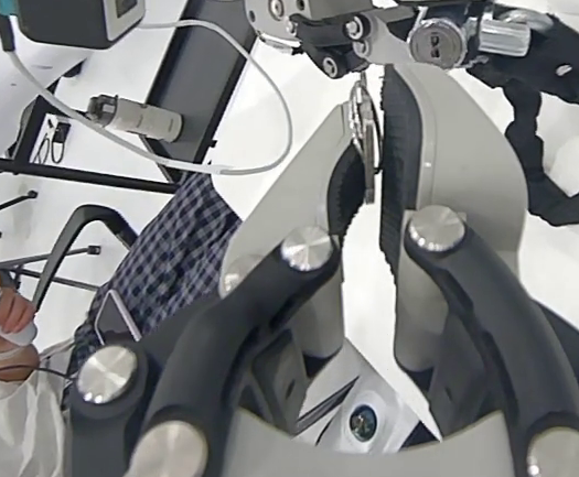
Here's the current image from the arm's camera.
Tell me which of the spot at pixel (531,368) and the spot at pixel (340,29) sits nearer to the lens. the spot at pixel (531,368)
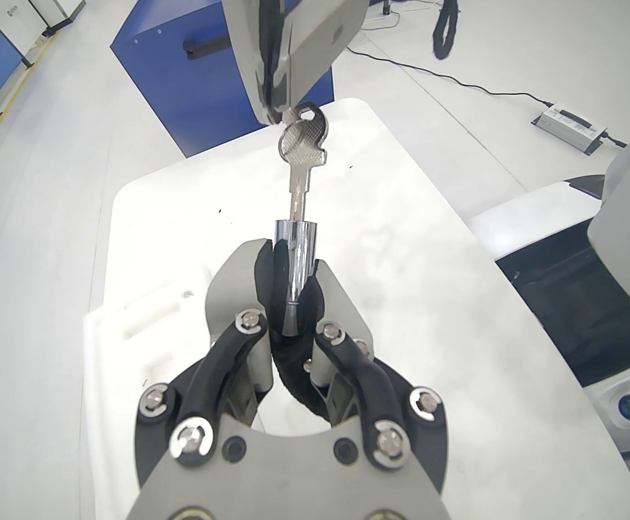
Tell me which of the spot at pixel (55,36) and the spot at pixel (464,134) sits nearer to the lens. the spot at pixel (464,134)
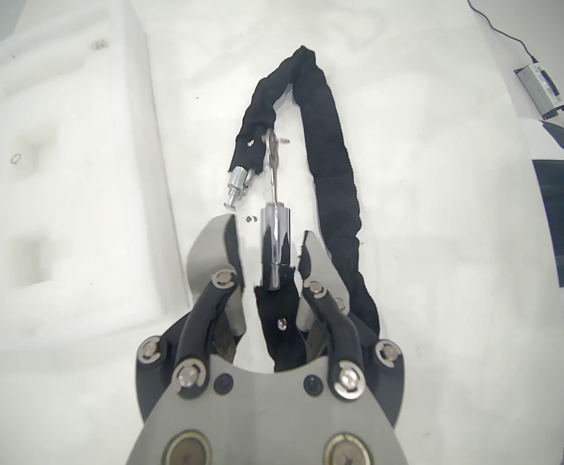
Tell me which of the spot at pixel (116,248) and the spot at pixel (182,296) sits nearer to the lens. the spot at pixel (116,248)
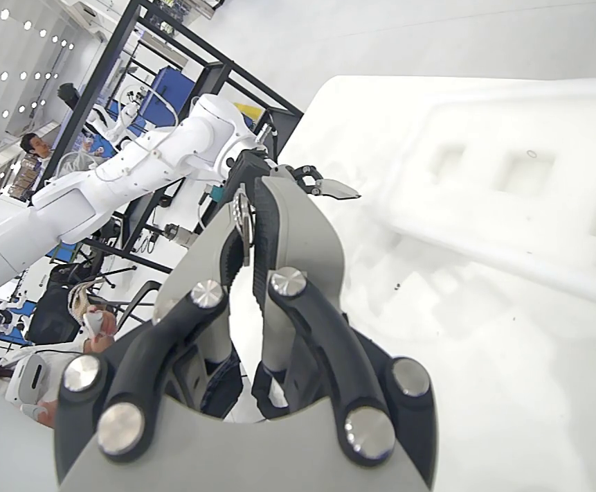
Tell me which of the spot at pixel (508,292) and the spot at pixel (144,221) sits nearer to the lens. the spot at pixel (508,292)
